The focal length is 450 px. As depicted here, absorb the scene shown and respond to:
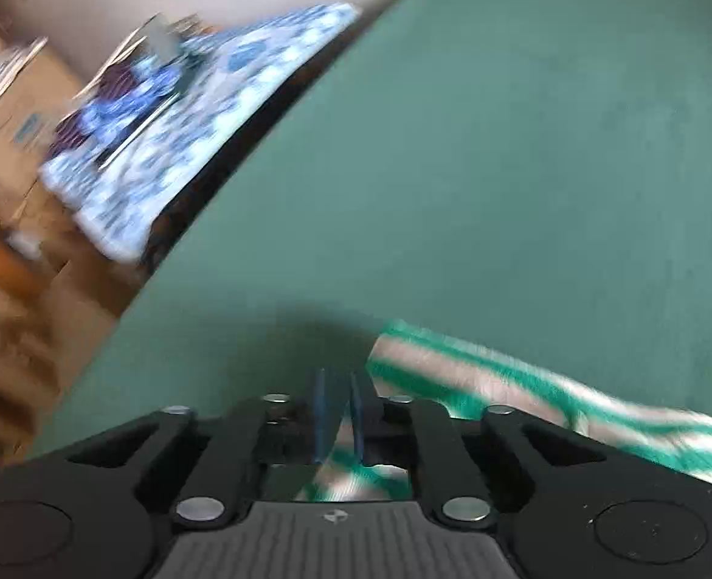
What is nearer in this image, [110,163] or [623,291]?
[623,291]

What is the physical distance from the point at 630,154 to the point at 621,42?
4.95 inches

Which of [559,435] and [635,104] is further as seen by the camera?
[635,104]

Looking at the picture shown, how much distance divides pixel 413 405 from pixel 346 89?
32.2 cm

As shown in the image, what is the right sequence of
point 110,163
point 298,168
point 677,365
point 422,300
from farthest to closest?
1. point 110,163
2. point 298,168
3. point 422,300
4. point 677,365

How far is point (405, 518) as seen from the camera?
0.187 feet

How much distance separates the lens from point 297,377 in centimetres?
21.9

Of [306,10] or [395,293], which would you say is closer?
[395,293]

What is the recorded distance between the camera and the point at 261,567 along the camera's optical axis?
4.7cm

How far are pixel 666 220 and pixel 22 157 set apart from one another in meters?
1.085

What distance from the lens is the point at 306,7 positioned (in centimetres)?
60.4

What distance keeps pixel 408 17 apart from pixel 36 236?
97.6 centimetres

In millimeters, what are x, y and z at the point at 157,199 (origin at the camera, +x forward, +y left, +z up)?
(404, 191, 87)

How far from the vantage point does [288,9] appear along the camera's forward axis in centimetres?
62.3

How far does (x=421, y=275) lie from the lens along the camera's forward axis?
0.742 feet

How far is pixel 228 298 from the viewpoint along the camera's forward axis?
27.1cm

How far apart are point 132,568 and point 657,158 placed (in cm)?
26.8

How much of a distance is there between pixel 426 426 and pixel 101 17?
1.204m

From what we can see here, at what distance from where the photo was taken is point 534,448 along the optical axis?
0.073 metres

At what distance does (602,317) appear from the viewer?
0.174 m

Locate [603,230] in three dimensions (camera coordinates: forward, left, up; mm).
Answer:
(195, -120, 28)

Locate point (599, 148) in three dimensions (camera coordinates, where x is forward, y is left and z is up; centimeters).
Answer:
(22.1, -13.8, 7.8)

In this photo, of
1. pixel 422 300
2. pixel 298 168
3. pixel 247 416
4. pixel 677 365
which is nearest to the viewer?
pixel 247 416
